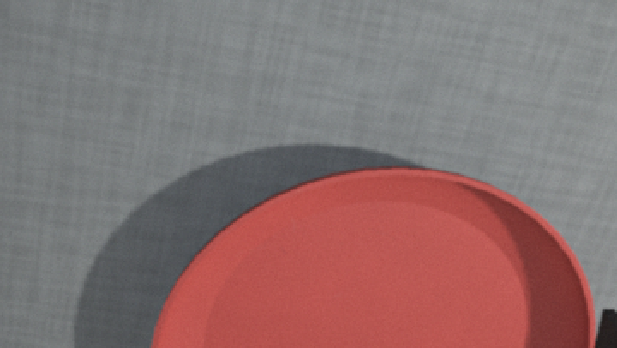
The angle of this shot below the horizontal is 64 degrees.
